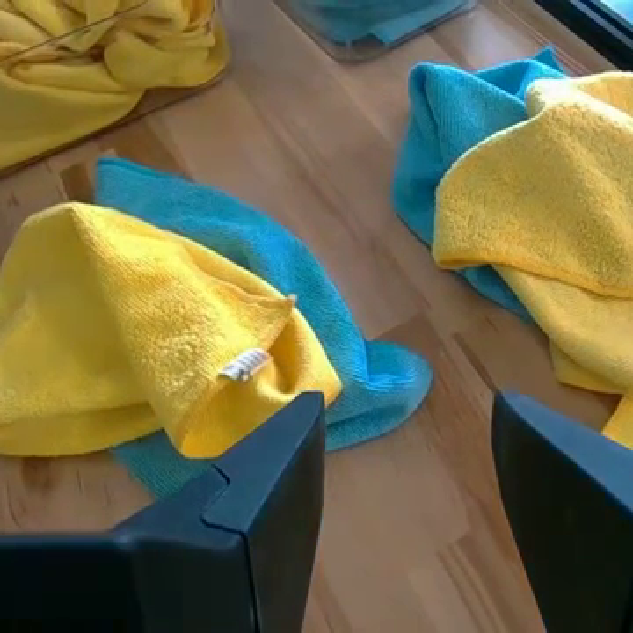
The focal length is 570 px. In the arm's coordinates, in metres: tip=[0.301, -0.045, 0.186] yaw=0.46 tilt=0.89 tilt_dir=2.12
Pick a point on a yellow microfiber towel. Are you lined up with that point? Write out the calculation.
Yellow microfiber towel: pixel (127, 313)
Where the gripper would land if it went straight down: (429, 557)
Offset right in the picture: about -0.143 m
Offset up in the picture: about 0.105 m
Picture right, in the arm's axes = (cos(yaw), sin(yaw)) = (cos(0.46), sin(0.46)) = (0.896, 0.444)
Picture up, in the arm's axes = (-sin(yaw), cos(yaw)) = (-0.444, 0.896)
Move = offset right * picture right + offset up * picture up = -0.143 * (0.896, 0.444) + 0.105 * (-0.444, 0.896) = (-0.175, 0.031) m
Goal = tip + move = (0.301, -0.045) + (-0.175, 0.031) = (0.126, -0.014) m
Length of the move = sqrt((-0.175)^2 + 0.031^2) = 0.178 m
Lined up (within 0.02 m)? 0.178 >= 0.02, so no
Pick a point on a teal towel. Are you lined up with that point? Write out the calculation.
Teal towel: pixel (466, 104)
Where the gripper would land if it went straight down: (429, 557)
Offset right in the picture: about 0.037 m
Offset up in the picture: about 0.245 m
Picture right, in the arm's axes = (cos(yaw), sin(yaw)) = (cos(0.46), sin(0.46)) = (0.896, 0.444)
Picture up, in the arm's axes = (-sin(yaw), cos(yaw)) = (-0.444, 0.896)
Move = offset right * picture right + offset up * picture up = 0.037 * (0.896, 0.444) + 0.245 * (-0.444, 0.896) = (-0.076, 0.236) m
Goal = tip + move = (0.301, -0.045) + (-0.076, 0.236) = (0.225, 0.191) m
Length of the move = sqrt((-0.076)^2 + 0.236^2) = 0.248 m
Lined up (within 0.02 m)? 0.248 >= 0.02, so no
